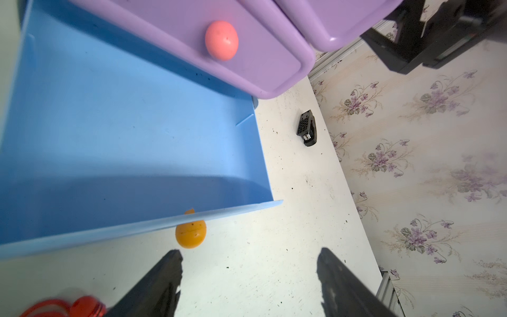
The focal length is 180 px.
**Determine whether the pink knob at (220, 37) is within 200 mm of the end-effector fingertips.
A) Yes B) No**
A

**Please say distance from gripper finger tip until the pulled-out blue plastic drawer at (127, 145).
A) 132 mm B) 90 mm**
A

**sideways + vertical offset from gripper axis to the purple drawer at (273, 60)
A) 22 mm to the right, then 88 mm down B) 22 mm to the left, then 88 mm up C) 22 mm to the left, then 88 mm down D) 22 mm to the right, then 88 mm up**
D

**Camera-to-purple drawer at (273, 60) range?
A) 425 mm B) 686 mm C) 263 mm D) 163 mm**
D

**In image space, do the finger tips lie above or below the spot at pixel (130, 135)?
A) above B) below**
B

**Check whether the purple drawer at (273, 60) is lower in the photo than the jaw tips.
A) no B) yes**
A

